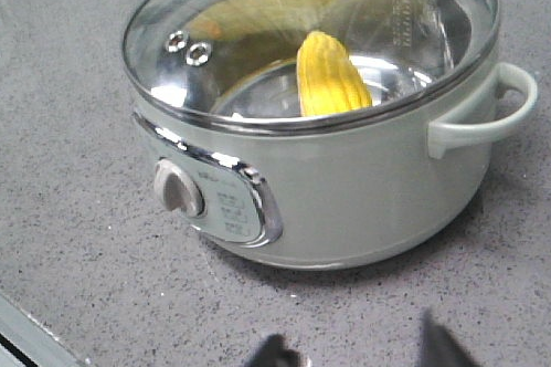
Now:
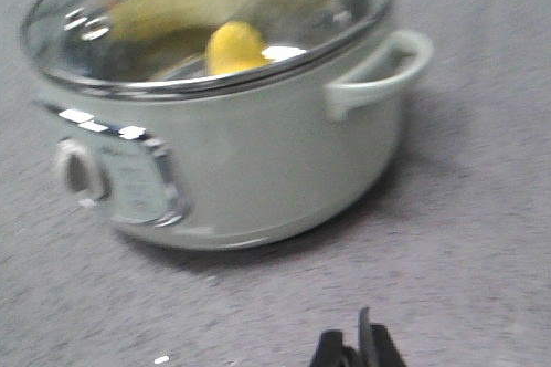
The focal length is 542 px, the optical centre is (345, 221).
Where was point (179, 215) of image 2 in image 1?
[268, 238]
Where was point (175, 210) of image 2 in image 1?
[264, 234]
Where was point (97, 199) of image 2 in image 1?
[192, 217]
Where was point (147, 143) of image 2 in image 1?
[243, 172]
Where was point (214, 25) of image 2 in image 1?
[303, 31]
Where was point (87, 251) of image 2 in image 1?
[171, 258]
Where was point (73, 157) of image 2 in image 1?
[171, 177]
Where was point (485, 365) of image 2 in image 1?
out of view
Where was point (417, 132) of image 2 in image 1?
[506, 152]
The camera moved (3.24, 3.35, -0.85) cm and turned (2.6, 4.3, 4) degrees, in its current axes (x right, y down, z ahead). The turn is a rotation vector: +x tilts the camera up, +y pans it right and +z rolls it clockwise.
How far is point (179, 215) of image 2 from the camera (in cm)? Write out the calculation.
Match in image 1: (268, 238)
Lens distortion: small
Without the rotation = (268, 238) rotated by (-2.6, -4.3, -4) degrees = (228, 270)
Disparity in y = 270 - 215 = 55 px
Pixels from centre = 270 - 221 = 49 px
Depth = (focal length * move down - pixels from centre * move ahead) / disparity = (542 * 3.35 - 49 * (-0.85)) / 55 = (1815.7 - (-41.65)) / 55 = 1857.35 / 55 = 33.8 cm
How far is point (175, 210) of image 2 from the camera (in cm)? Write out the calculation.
Match in image 1: (264, 234)
Lens distortion: small
Without the rotation = (264, 234) rotated by (-2.6, -4.3, -4) degrees = (224, 266)
Disparity in y = 266 - 210 = 56 px
Pixels from centre = 266 - 221 = 45 px
Depth = (focal length * move down - pixels from centre * move ahead) / disparity = (542 * 3.35 - 45 * (-0.85)) / 56 = (1815.7 - (-38.25)) / 56 = 1853.95 / 56 = 33.1 cm
